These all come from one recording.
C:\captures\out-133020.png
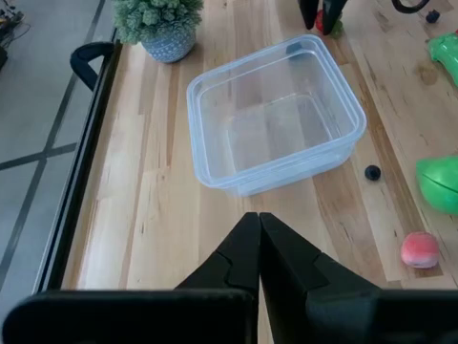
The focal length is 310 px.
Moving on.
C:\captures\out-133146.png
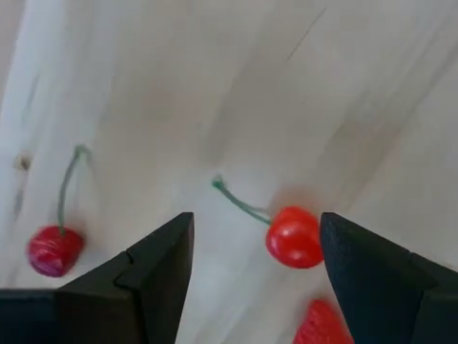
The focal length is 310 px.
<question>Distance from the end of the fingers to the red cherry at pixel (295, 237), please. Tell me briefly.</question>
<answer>Right now, the red cherry at pixel (295, 237) is 1.8 centimeters from the gripper tips.</answer>
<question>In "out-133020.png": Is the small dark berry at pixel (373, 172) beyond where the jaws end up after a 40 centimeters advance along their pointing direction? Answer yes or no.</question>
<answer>no</answer>
